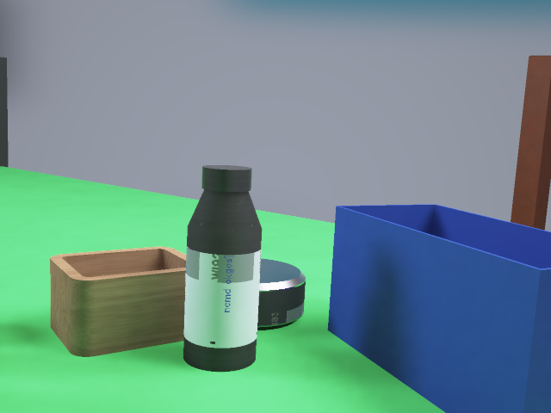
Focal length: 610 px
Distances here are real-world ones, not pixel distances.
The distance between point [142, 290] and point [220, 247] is 70mm.
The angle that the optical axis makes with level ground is 9 degrees.
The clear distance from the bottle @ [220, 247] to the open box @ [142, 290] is 12mm.
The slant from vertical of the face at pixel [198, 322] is 0 degrees.
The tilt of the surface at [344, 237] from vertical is 0 degrees.
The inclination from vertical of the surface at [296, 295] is 0 degrees.
